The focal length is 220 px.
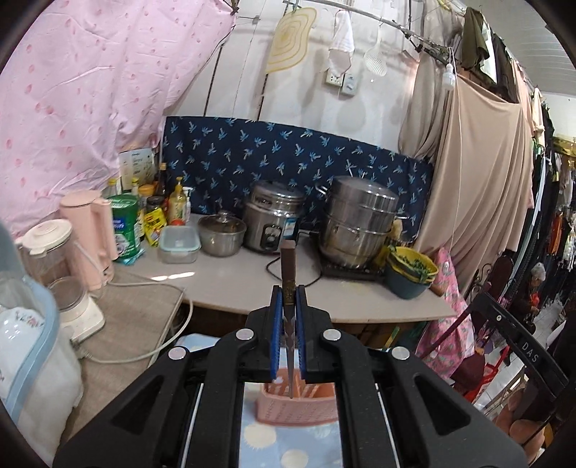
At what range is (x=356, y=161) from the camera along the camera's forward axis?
1.02 metres

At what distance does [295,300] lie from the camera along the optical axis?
0.11 m

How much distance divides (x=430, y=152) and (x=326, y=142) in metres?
0.63

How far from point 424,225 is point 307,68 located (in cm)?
104.5

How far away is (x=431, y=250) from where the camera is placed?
108.2cm

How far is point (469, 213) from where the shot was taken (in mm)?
973

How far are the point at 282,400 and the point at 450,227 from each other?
4.015 feet

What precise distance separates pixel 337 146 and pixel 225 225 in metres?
0.64

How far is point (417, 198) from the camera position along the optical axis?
40.56 inches

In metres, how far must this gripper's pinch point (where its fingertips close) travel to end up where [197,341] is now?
0.48

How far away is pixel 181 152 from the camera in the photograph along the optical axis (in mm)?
963

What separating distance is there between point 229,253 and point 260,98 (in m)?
0.78

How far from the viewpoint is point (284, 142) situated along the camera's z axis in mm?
965

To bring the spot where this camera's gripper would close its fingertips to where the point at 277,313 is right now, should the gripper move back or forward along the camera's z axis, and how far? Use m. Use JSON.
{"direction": "back", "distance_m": 0.037}

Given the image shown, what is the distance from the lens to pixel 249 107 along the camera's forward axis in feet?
3.23

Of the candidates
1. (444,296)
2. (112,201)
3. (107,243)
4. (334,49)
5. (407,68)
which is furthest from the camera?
(407,68)

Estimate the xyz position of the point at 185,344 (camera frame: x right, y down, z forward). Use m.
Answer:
(-0.256, 0.275, 0.453)

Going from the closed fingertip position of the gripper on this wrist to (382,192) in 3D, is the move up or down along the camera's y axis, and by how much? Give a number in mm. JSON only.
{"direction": "up", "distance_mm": 178}

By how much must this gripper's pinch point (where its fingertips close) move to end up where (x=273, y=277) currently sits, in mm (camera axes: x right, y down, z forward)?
(-52, 118, 624)

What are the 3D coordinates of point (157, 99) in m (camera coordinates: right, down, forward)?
(-0.544, -0.556, 0.675)

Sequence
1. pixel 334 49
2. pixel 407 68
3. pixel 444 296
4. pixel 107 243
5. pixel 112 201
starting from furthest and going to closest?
pixel 407 68 → pixel 444 296 → pixel 334 49 → pixel 112 201 → pixel 107 243

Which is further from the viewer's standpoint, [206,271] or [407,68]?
[407,68]

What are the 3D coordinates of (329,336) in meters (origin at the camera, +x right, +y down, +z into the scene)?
(0.015, 0.037, 0.072)

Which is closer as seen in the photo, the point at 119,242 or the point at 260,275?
the point at 119,242

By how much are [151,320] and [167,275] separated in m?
0.22

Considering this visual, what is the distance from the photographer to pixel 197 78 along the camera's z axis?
2.897ft

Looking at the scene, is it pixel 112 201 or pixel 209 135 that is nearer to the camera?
pixel 112 201
